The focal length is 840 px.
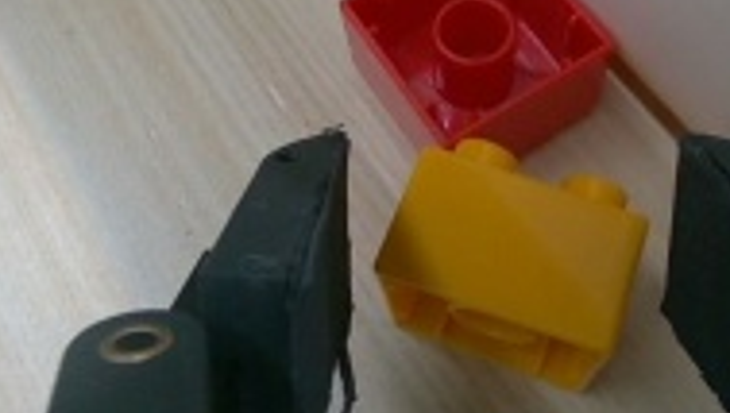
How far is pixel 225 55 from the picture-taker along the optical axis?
0.16m

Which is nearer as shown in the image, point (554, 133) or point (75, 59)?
point (554, 133)

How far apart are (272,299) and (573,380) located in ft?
0.22

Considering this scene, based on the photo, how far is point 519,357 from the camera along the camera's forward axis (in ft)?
0.41

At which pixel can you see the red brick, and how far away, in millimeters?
(473, 55), 136 millimeters

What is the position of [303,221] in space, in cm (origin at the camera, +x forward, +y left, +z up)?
(7.9, 0.6, -0.1)

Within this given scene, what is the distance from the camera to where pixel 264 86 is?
6.11 inches

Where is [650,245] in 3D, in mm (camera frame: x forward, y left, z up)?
(134, -47, -6)

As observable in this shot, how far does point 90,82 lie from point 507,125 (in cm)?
8.1

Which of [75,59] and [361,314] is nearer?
[361,314]

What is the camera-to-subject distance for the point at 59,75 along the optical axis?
16.1 centimetres

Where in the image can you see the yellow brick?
[511,260]

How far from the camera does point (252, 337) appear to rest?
7.3 cm

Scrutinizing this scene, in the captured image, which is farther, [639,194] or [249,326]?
[639,194]

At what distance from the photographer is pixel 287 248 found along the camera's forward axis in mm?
75

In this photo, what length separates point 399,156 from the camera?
5.79 inches

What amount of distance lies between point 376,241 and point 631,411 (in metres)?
0.05

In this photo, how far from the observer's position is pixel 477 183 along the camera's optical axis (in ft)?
0.36

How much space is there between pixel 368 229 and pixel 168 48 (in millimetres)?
54
